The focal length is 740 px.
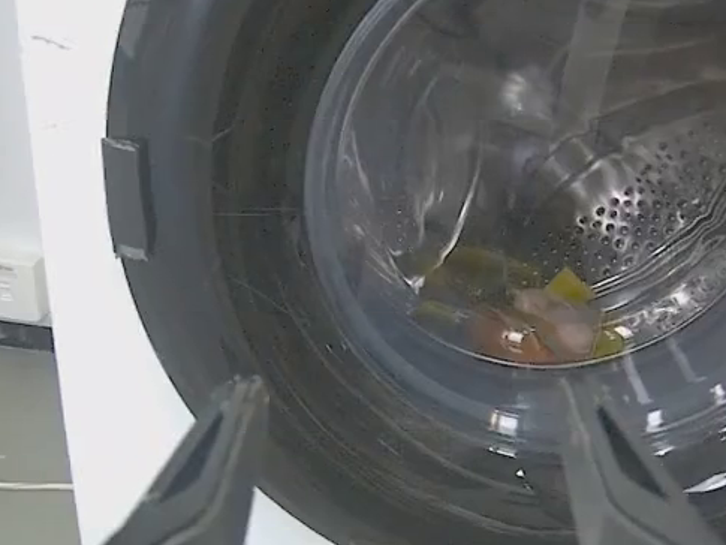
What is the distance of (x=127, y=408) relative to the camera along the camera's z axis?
48.8cm

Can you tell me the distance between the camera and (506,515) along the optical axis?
17.08 inches

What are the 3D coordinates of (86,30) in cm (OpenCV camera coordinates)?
(-14.2, -12.3, 40.1)

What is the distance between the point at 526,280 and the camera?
456mm

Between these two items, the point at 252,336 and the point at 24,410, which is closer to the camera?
the point at 252,336

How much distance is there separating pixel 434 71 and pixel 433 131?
34mm

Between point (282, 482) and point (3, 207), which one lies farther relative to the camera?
point (3, 207)

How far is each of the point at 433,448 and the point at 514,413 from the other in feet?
0.201

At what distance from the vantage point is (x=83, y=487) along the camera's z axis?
51.7cm

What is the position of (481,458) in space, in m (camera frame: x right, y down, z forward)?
(0.073, 0.117, 0.446)

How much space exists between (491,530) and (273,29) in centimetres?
30.9

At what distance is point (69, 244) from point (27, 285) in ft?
2.406

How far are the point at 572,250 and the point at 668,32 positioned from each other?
0.132 meters

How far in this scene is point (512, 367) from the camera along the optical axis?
47.3 centimetres

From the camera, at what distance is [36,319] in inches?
44.52

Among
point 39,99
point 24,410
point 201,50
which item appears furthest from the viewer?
point 24,410

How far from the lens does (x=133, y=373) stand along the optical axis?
0.477 m

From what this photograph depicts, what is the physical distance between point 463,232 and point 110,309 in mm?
220

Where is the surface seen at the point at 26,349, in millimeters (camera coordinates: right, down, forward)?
(-525, 124, 1178)

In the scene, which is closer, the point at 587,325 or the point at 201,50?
the point at 201,50

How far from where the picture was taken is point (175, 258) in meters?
0.408

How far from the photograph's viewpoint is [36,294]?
43.52 inches

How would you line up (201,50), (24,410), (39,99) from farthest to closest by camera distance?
(24,410) > (39,99) > (201,50)
